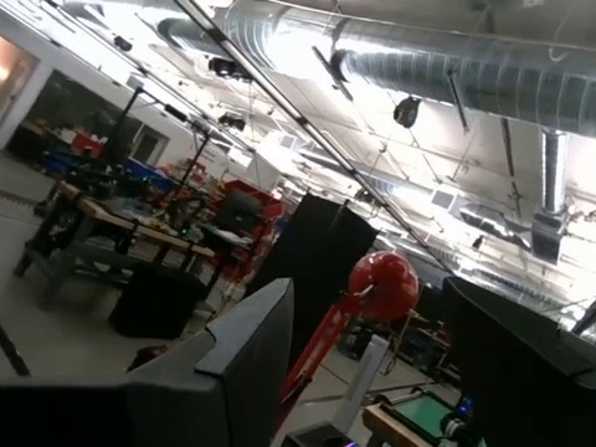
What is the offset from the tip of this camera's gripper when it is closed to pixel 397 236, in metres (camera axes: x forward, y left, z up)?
(6.099, -1.556, -0.184)

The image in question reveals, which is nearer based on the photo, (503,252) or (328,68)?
(328,68)

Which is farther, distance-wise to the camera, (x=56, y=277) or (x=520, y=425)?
(x=56, y=277)

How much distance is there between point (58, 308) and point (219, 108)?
363.6 cm

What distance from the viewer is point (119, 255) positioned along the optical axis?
3.74 metres

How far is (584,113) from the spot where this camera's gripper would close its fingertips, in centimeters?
275.5

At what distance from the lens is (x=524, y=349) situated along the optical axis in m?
0.07

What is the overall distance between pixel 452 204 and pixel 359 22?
3.35m

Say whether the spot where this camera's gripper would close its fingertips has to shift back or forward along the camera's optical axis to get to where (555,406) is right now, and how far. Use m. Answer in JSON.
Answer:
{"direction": "back", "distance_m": 0.051}

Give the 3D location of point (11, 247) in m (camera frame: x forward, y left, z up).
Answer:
(4.108, 2.735, -0.234)

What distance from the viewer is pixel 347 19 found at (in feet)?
10.22

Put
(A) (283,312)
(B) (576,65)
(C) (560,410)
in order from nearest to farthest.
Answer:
(C) (560,410)
(A) (283,312)
(B) (576,65)

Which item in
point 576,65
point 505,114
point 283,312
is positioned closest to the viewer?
point 283,312

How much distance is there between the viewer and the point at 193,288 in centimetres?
385.2

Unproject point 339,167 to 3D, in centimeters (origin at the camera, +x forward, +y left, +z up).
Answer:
(616.9, -65.1, 86.8)

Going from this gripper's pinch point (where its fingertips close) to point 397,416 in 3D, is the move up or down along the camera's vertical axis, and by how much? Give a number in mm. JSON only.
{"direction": "down", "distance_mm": 906}

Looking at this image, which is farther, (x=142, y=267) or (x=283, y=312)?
(x=142, y=267)

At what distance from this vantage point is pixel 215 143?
6029mm

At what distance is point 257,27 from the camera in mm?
3602

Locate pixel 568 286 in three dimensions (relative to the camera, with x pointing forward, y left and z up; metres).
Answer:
(5.026, -3.616, -0.840)

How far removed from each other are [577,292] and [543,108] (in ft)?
12.40

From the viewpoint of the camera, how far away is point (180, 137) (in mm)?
5754

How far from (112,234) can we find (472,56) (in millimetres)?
3446

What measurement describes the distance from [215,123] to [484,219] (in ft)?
13.42

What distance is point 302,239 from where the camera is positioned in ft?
11.89

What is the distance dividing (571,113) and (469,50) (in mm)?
748

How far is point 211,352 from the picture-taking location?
66 mm
